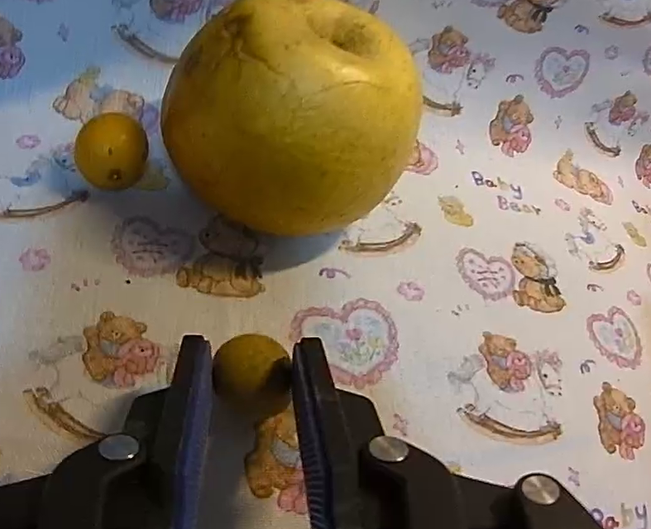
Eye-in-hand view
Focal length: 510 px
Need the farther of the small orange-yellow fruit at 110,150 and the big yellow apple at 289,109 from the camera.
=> The small orange-yellow fruit.
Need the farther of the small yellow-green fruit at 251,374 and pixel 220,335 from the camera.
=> Pixel 220,335.
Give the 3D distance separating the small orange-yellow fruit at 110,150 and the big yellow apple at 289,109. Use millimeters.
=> 69 millimeters.
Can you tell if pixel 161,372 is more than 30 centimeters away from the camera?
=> No.
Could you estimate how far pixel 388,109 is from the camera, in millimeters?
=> 149 millimeters.
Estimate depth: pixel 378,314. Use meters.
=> 0.176 meters.
